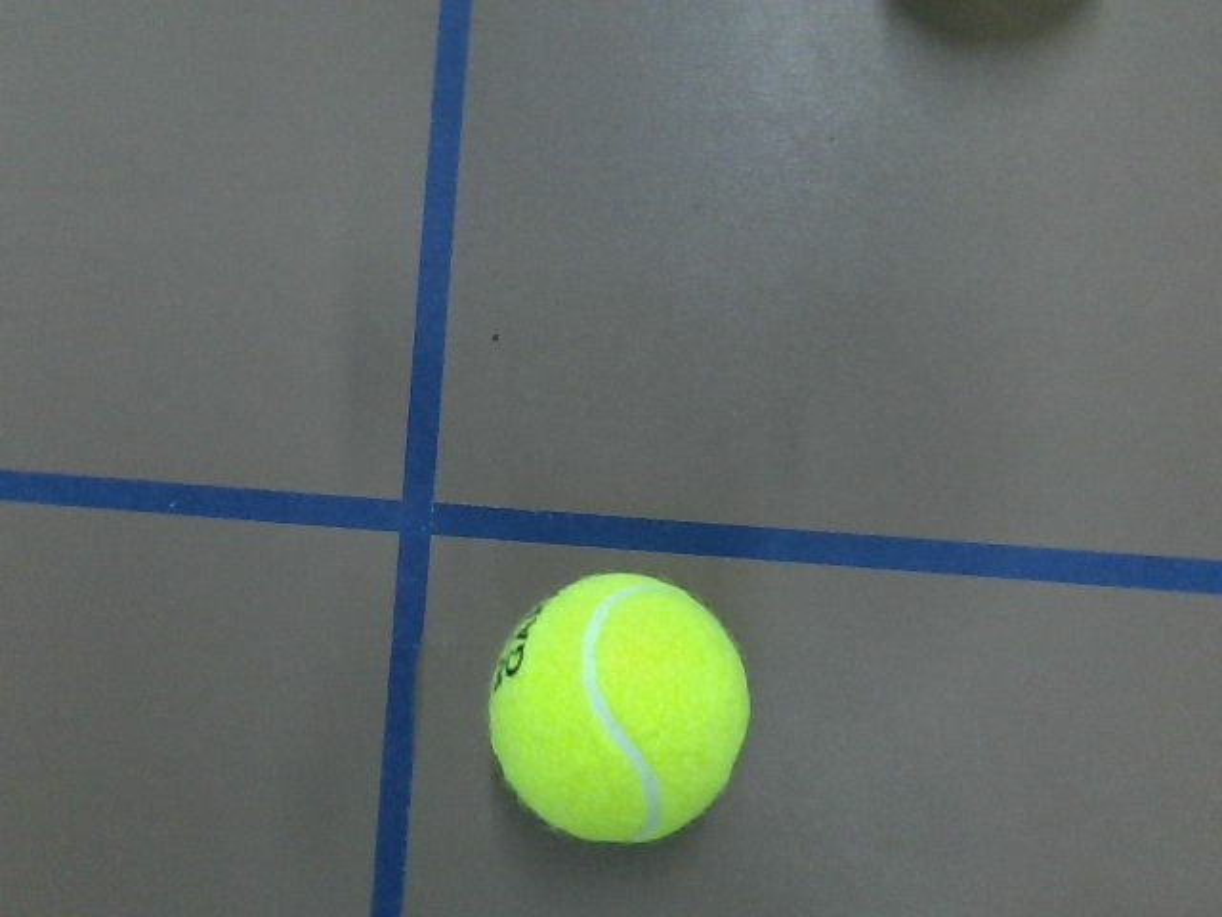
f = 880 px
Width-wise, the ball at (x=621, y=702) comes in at 6.5 cm.
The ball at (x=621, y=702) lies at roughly 20.7 cm from the camera.
